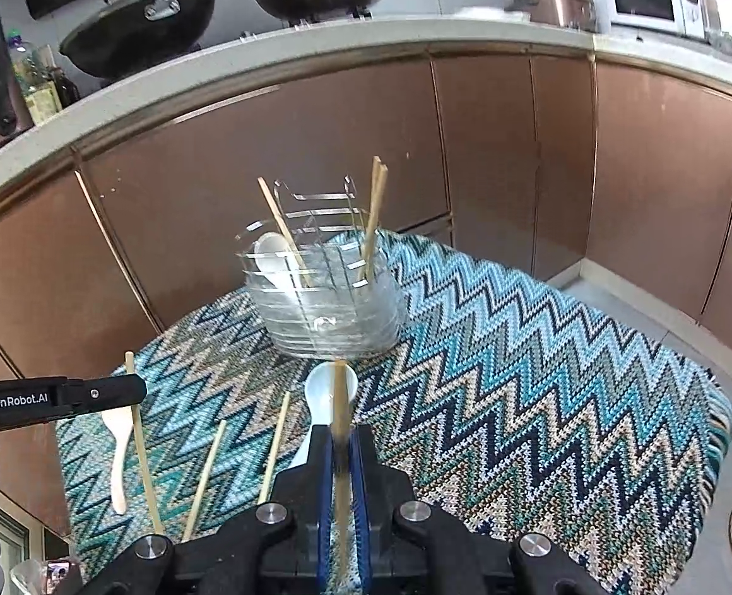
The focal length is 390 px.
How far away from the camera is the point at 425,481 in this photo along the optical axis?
0.884ft

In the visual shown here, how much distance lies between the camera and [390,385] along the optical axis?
0.358 m

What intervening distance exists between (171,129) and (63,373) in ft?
1.344

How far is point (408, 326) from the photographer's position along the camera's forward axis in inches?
16.68

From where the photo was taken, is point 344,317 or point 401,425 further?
point 344,317

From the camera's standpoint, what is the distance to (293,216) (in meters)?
0.581

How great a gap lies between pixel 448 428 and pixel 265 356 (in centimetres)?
21.7

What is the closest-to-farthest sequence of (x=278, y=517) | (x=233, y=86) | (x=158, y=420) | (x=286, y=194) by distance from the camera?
(x=278, y=517)
(x=158, y=420)
(x=233, y=86)
(x=286, y=194)

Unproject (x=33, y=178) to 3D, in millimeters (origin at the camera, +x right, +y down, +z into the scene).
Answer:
(-418, -170, 343)

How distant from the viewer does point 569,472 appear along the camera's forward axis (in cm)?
24.8

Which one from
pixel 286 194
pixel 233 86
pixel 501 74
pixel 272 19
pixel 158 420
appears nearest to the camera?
pixel 158 420

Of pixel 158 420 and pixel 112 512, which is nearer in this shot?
pixel 112 512

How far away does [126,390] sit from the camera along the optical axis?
0.193m

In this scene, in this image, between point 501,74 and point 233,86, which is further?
point 501,74

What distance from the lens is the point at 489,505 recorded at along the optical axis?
24.2 centimetres

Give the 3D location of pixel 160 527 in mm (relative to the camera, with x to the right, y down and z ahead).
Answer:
(-172, 190, 250)

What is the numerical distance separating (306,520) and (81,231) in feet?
1.710

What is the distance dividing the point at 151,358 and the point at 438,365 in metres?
0.356

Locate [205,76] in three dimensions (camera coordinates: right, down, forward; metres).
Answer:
(-0.200, -0.295, 0.415)

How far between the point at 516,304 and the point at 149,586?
17.27 inches

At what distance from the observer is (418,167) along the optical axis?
2.178 feet

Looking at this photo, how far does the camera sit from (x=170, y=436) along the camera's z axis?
338mm

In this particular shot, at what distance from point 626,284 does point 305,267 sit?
1092mm
